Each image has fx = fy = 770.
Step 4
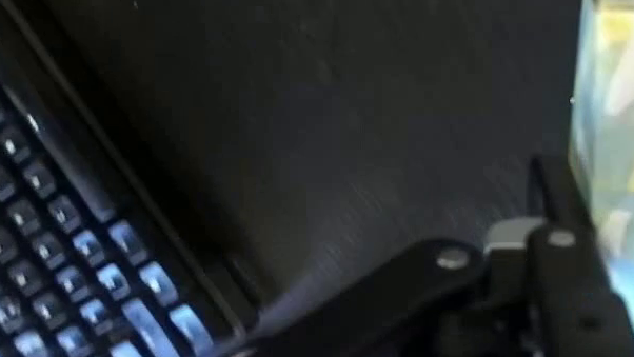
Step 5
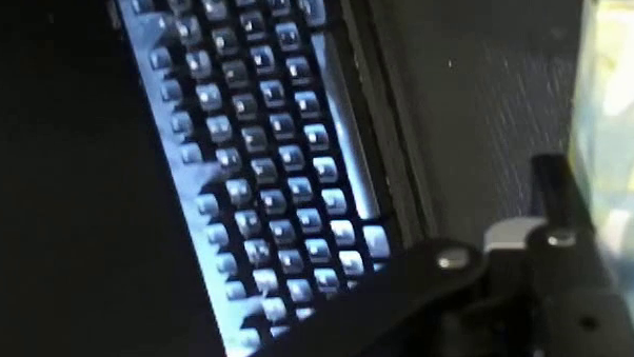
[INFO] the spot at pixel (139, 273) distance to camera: 0.443 meters.
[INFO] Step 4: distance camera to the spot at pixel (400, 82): 0.336 meters.
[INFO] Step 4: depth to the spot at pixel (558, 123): 0.315 meters.
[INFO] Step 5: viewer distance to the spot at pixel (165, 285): 0.455 meters.
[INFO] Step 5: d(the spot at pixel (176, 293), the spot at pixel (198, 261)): 0.031 meters.
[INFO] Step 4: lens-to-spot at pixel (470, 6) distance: 0.313 meters.
